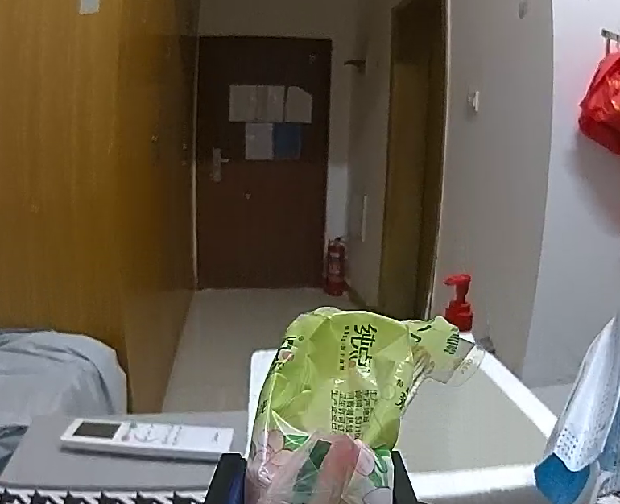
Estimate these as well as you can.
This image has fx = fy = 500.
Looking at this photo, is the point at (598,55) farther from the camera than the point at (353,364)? yes
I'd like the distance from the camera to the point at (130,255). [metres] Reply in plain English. The depth is 1.53 m.
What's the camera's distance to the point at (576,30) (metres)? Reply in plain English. 1.32 m or so.
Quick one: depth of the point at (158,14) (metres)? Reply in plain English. The point at (158,14) sits about 1.83 m away.
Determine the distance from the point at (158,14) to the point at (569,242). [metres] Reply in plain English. It's about 1.77 m.
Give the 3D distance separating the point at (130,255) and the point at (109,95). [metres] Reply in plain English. Straight line: 0.53 m.
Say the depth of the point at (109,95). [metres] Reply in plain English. Roughly 1.28 m from the viewpoint.
